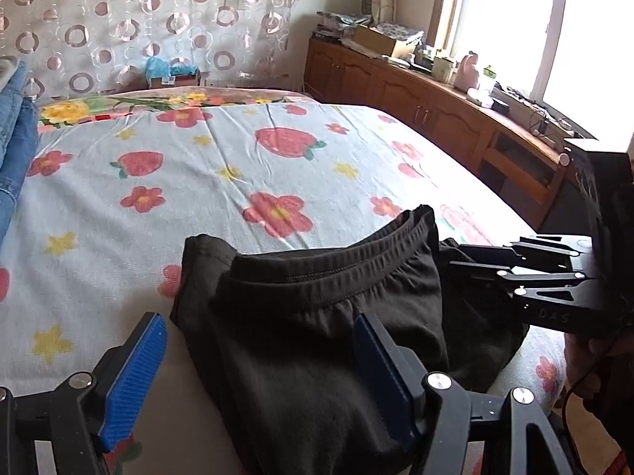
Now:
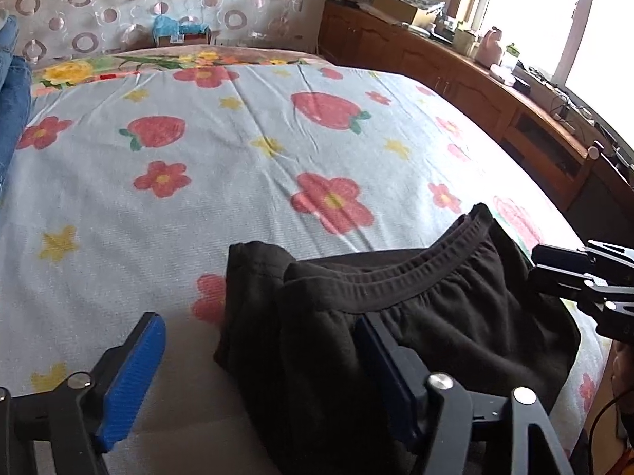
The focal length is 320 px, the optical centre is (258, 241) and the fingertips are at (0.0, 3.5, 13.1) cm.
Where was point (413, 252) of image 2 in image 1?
[343, 249]
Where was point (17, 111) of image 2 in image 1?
[28, 143]
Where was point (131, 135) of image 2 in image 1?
[120, 166]
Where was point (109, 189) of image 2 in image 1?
[101, 206]
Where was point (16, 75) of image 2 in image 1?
[26, 113]
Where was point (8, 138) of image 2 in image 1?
[21, 164]
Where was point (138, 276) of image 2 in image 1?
[120, 265]
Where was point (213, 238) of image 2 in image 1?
[179, 240]
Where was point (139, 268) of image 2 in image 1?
[121, 260]
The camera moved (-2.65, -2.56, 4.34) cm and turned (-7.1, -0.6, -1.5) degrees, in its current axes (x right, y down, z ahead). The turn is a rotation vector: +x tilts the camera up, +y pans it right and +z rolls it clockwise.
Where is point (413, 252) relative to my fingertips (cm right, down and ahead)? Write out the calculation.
Same point in image 1: (343, 249)
Lens distortion: too large to triangulate
Depth ≈ 16.2 cm
Right of the camera ≈ 8.6 cm
Down from the camera ≈ 0.6 cm
Offset = (right, down, depth) - fingertips = (8.6, 0.6, 16.2) - (0.0, 3.5, 13.1) = (8.6, -2.9, 3.1) cm
Between the fingers? no
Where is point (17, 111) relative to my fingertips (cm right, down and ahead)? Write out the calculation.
Same point in image 1: (28, 143)
Lens distortion: too large to triangulate
Depth ≈ 17.5 cm
Right of the camera ≈ -18.1 cm
Down from the camera ≈ -9.9 cm
Offset = (right, down, depth) - fingertips = (-18.1, -9.9, 17.5) - (0.0, 3.5, 13.1) = (-18.1, -13.4, 4.4) cm
Between the fingers? no
